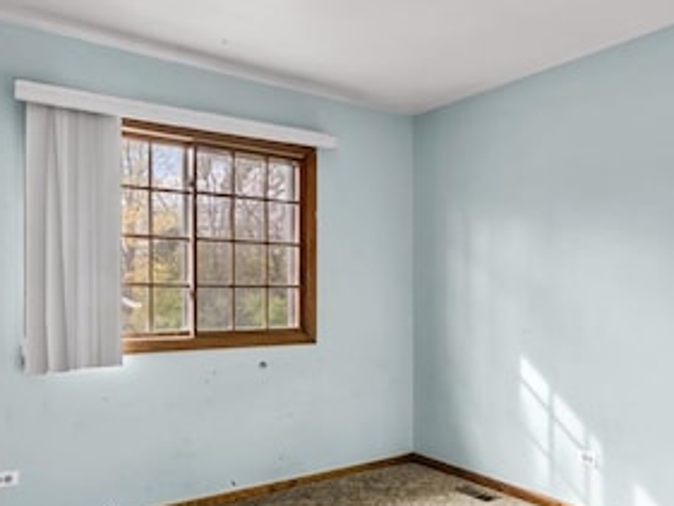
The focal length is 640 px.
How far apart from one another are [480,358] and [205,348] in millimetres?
1669

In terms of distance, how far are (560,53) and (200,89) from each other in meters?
2.00

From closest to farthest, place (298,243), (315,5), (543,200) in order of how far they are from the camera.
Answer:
1. (315,5)
2. (543,200)
3. (298,243)

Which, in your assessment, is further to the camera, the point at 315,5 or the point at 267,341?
the point at 267,341

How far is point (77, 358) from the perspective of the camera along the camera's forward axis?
333 cm

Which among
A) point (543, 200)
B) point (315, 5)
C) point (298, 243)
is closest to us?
point (315, 5)

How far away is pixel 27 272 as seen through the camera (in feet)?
10.8

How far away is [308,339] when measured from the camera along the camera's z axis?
4.16 m

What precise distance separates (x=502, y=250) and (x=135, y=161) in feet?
7.03

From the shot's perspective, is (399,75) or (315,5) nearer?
(315,5)

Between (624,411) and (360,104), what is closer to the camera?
(624,411)

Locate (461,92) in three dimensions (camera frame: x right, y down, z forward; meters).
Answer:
(0.81, -1.01, 4.10)

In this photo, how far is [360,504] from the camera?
11.7 feet

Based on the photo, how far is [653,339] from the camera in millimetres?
2910

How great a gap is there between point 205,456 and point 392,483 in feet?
3.80

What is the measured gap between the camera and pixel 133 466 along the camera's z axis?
11.5 ft

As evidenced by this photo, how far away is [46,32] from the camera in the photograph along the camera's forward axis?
136 inches

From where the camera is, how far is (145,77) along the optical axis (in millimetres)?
3699

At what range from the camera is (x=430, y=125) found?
14.7 feet

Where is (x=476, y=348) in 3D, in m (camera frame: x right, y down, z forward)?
(0.91, 0.62, 4.01)

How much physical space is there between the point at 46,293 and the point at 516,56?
266 cm

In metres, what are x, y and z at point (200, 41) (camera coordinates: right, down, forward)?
(-0.67, -1.07, 3.53)

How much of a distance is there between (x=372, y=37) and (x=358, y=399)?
7.52ft
